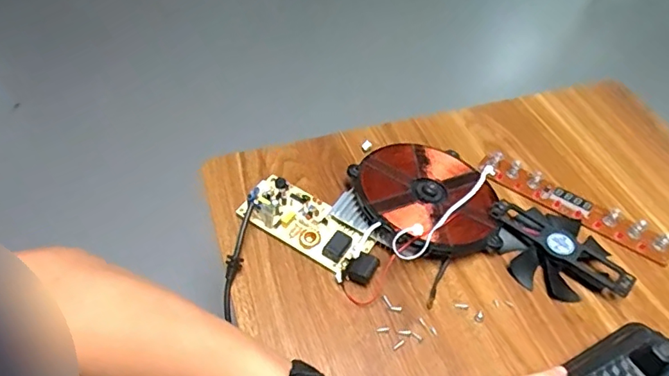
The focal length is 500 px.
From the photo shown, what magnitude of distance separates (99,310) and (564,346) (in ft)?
1.356

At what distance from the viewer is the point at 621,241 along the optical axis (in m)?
0.573

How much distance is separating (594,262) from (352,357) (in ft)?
0.894

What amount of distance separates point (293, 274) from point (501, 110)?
364mm

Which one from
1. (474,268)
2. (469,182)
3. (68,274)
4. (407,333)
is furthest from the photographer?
(469,182)

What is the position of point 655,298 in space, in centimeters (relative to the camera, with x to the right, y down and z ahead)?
(30.7, 10.7, 52.9)

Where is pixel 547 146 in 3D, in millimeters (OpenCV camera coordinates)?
(264, -52, 670)

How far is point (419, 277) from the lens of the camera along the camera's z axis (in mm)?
523

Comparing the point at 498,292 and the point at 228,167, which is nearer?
the point at 498,292

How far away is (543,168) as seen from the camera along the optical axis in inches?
25.86

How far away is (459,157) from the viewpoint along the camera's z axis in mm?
629

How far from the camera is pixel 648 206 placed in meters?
0.618

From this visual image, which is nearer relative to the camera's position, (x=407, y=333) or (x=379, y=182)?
(x=407, y=333)

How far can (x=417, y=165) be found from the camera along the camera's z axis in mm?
599

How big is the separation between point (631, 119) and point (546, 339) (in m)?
0.367

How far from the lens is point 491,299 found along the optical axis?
51.8cm

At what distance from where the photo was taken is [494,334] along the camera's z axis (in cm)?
49.4

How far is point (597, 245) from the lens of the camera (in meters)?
0.559

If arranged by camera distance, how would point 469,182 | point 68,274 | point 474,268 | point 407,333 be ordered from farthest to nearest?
point 469,182
point 474,268
point 407,333
point 68,274

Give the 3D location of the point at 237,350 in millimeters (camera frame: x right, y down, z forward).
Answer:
(-61, 101, 307)

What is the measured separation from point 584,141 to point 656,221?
0.123 meters

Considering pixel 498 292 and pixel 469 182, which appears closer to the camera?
pixel 498 292

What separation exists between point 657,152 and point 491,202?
0.258 meters
